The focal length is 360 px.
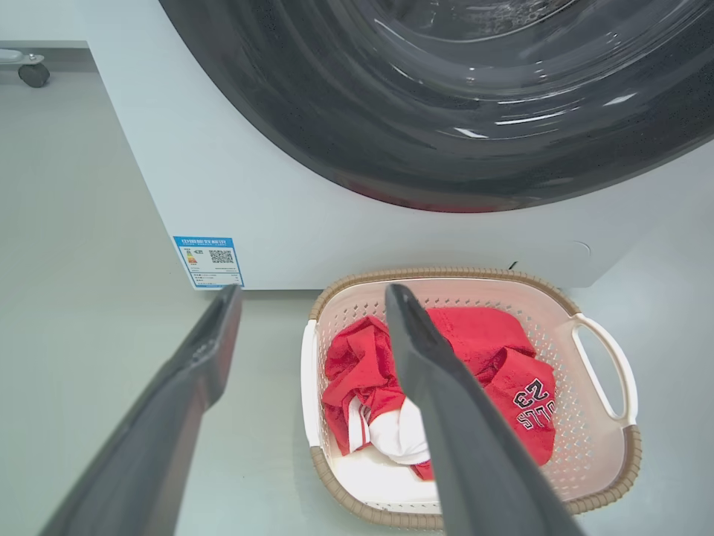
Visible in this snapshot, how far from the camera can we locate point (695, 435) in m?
0.53

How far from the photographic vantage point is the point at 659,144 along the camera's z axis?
33.2cm

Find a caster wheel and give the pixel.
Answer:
[34, 74]

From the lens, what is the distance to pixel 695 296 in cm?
69.4

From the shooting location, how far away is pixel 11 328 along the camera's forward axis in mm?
442

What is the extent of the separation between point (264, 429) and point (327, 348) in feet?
0.45

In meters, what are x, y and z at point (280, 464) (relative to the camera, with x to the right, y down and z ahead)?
(-0.090, 0.235, 0.411)

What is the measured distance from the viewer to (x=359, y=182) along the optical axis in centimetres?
32.3

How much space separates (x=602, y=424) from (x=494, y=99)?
320 millimetres

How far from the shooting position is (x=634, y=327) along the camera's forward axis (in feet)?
2.07

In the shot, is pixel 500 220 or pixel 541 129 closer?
pixel 541 129

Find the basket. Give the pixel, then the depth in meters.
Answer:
(431, 273), 0.411 meters

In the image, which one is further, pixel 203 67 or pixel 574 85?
pixel 574 85

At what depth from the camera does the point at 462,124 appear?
1.013 ft

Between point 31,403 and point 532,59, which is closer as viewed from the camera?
point 532,59

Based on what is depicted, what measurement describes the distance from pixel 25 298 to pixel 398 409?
0.56m

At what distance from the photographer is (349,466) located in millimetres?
382

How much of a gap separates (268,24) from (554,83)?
0.23m

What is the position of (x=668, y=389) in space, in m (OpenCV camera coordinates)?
(0.468, 0.184, 0.570)
